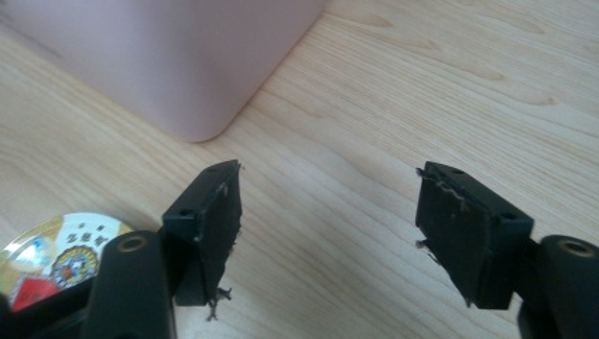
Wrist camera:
The surface at (119, 163) from the tin at pixel (50, 250), distance, in inches? Roughly is fine. Answer in a sentence. The straight-line distance between the surface at (119, 163) and the tin at pixel (50, 250) is 2 inches.
Where along the depth axis is the tin at pixel (50, 250), counting from the camera, in inches? Roughly is fine. Answer in a sentence. The tin at pixel (50, 250) appears at a camera distance of 5 inches.
In the actual world, the surface at (167, 84) is how far from the surface at (420, 40), in inches? Roughly is fine. Answer in a sentence. In the real scene, the surface at (167, 84) and the surface at (420, 40) are separated by 7 inches, point to point.
